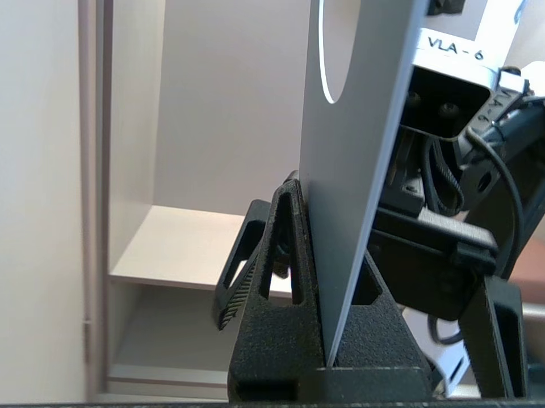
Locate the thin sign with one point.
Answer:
[355,170]

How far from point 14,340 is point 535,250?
4.966 feet

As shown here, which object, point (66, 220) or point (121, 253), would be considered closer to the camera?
point (66, 220)

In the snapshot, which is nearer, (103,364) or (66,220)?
(66,220)

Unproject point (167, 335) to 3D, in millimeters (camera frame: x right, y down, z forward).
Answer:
(-349, 432, 1202)

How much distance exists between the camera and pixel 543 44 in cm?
136.5

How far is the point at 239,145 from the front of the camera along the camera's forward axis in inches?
51.94

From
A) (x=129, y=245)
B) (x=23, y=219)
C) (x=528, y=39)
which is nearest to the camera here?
(x=23, y=219)

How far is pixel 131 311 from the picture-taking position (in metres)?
1.203

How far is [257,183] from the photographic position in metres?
1.376

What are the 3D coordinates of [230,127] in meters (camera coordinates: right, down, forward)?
(-0.150, -0.266, 1.294)

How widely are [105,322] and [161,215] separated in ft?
1.412

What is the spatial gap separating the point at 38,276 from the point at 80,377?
16.52 inches

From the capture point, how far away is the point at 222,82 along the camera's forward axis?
1239 mm

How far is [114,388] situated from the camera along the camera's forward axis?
1.038 m

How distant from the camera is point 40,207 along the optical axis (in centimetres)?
58.4

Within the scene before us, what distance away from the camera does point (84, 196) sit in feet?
2.497

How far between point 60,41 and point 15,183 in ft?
0.832
